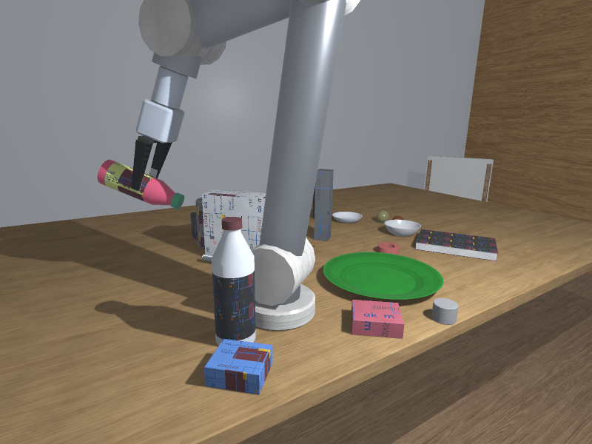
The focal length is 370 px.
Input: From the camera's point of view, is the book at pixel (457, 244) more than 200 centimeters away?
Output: no
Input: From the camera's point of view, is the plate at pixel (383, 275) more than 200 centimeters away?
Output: no
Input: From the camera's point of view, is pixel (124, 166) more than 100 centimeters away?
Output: no
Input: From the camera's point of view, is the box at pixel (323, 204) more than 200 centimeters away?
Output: no
